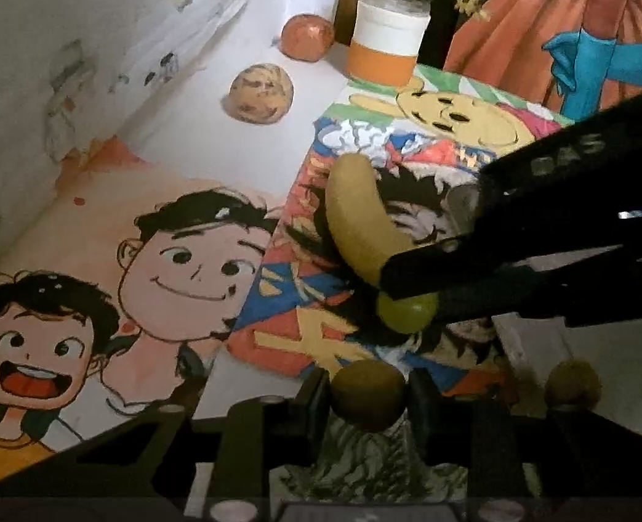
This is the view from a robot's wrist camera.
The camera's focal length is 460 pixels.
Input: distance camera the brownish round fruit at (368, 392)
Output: Estimated at 123 mm.
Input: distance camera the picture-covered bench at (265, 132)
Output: Estimated at 362 mm.
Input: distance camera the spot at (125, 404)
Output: Estimated at 166 mm.
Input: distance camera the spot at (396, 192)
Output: Estimated at 324 mm.
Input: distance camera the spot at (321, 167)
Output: Estimated at 331 mm.
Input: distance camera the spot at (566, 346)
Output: Estimated at 228 mm.
